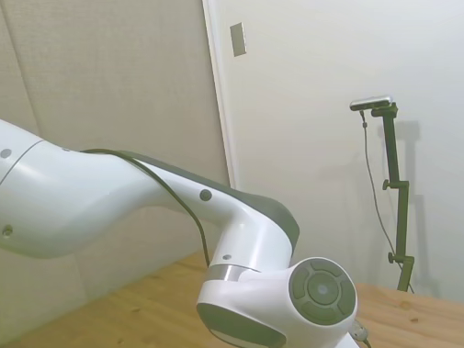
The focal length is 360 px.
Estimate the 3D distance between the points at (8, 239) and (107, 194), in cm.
8.9
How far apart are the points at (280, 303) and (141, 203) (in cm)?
18.3
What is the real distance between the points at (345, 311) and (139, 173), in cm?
25.5
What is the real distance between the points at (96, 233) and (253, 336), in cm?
19.2
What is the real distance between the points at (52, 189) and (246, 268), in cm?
20.6
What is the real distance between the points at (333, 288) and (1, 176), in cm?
31.4
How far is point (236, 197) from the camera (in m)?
0.443
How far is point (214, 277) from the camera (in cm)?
40.8
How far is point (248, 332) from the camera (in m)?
0.382
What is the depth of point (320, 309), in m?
0.348
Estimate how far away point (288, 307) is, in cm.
35.5
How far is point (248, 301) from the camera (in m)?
0.379
